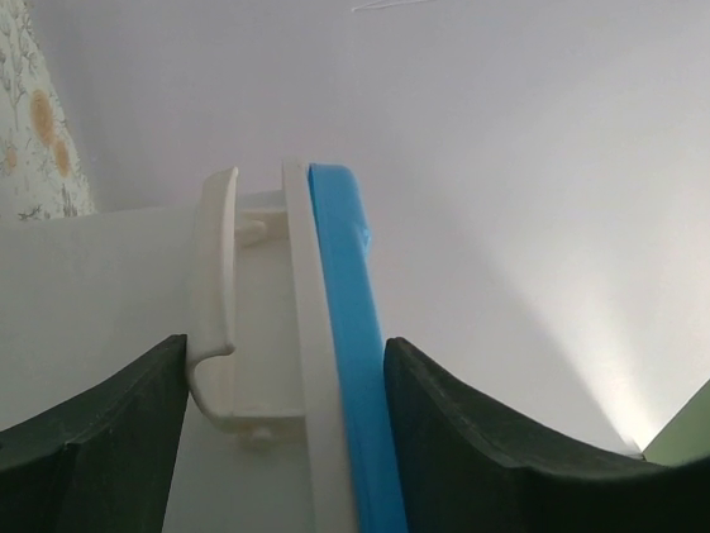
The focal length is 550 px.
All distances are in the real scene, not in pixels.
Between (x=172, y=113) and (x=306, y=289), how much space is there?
1.199 feet

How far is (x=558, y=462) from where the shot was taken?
6.8 centimetres

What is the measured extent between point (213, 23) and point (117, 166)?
0.553 ft

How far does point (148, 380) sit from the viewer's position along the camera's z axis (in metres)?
0.102

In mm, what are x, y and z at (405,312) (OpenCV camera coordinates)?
(63, 59, 719)

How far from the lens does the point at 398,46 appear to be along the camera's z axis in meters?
0.447

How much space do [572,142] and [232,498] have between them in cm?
50.7

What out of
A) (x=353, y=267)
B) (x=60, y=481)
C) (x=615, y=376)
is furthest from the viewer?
(x=615, y=376)

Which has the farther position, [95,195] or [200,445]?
[95,195]

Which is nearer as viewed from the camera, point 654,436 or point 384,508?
point 384,508

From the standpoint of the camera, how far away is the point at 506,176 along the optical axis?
0.567 meters

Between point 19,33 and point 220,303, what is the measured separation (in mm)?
322

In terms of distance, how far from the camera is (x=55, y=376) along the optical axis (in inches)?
6.54

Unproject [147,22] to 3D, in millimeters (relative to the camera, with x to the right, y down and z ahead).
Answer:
(-159, -187, 402)

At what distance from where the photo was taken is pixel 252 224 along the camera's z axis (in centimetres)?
18.7

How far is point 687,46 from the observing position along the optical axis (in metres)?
0.489

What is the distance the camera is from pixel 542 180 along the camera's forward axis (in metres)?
0.579

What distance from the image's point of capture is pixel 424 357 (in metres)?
0.124

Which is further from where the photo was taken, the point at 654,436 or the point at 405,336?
the point at 654,436

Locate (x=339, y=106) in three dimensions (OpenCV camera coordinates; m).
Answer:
(-0.015, -0.139, 0.479)

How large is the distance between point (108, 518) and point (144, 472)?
20mm

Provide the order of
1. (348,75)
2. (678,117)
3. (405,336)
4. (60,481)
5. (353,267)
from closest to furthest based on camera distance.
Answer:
(60,481) < (353,267) < (348,75) < (678,117) < (405,336)

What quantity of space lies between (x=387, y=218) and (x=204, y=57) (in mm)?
251
